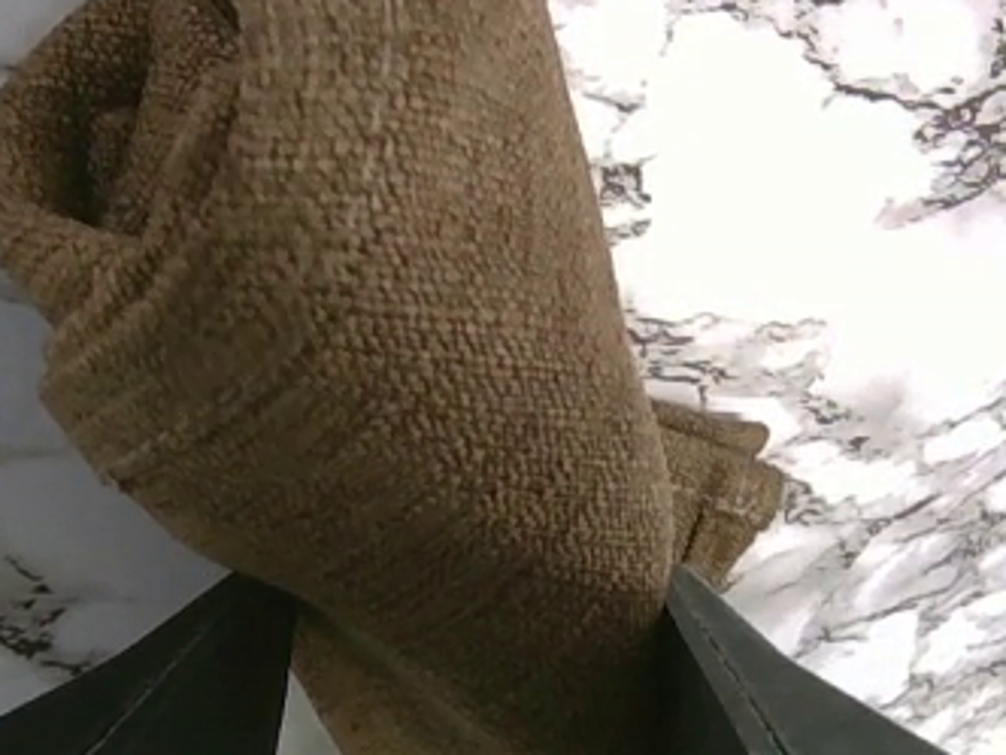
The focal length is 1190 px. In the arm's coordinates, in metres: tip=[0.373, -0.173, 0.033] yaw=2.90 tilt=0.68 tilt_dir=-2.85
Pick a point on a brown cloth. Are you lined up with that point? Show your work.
Brown cloth: pixel (280, 183)
Spot straight below the gripper: (463, 588)
Offset right in the image ≈ -0.028 m
Offset up in the image ≈ 0.065 m
Image right, in the arm's axes = (cos(yaw), sin(yaw)) = (cos(2.90), sin(2.90)) = (-0.971, 0.239)
Image up, in the arm's axes = (-sin(yaw), cos(yaw)) = (-0.239, -0.971)
Move = offset right · image right + offset up · image up = -0.028 · (-0.971, 0.239) + 0.065 · (-0.239, -0.971) = (0.012, -0.070) m
New position = tip + move = (0.373, -0.173) + (0.012, -0.070) = (0.385, -0.243) m
Distance to move = √(0.012² + (-0.070)²) = 0.071 m
Lined up (within 0.02 m)? 0.071 ≥ 0.02, so no
